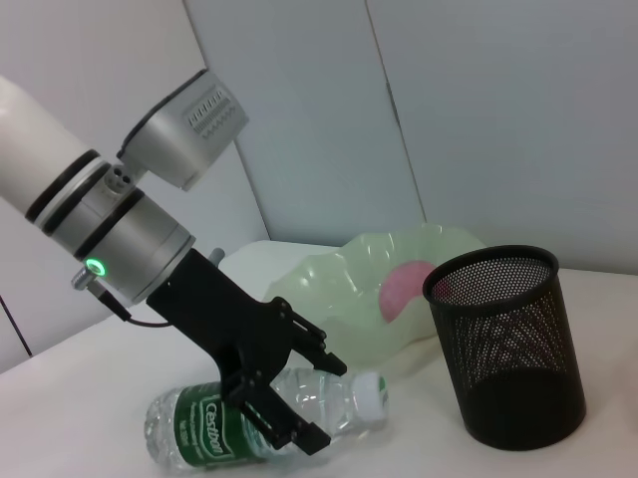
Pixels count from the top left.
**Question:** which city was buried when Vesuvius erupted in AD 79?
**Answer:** Pompeii

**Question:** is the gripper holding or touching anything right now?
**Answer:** Its fingers are at a clear plastic bottle lying on its side, but it's hard to tell if they've gripped it.

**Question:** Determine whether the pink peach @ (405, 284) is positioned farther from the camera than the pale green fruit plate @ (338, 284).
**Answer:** No.

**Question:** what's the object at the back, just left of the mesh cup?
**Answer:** It's a pale green wavy-edged dish with a pink item in it.

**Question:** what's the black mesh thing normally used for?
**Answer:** It's normally used to hold pens and other small desk items.

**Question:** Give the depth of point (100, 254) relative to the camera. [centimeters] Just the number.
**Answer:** 35.5

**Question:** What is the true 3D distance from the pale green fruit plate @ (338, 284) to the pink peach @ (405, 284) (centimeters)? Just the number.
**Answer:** 12.9

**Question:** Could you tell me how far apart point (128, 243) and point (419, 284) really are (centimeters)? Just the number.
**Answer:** 26.7

